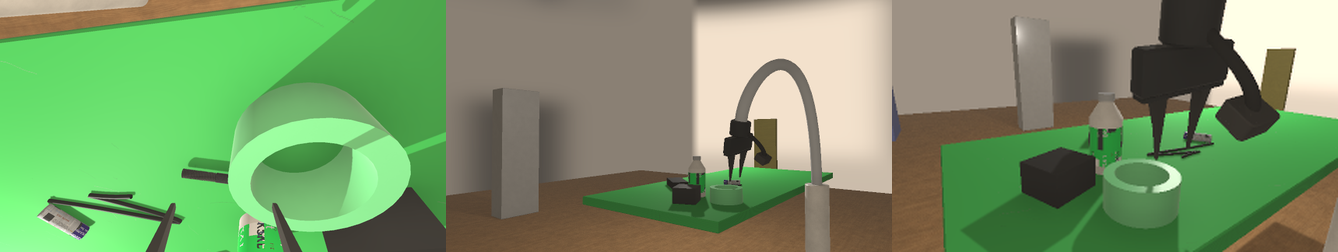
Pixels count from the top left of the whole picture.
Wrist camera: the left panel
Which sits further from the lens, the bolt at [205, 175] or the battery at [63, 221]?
battery

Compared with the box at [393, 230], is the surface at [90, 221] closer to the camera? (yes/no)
no

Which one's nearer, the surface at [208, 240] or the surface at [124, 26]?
surface at [124, 26]

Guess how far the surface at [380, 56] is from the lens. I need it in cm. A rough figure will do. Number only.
12

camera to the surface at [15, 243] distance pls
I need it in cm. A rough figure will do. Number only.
42

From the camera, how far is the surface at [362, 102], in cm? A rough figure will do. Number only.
14

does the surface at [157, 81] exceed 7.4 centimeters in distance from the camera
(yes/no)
yes

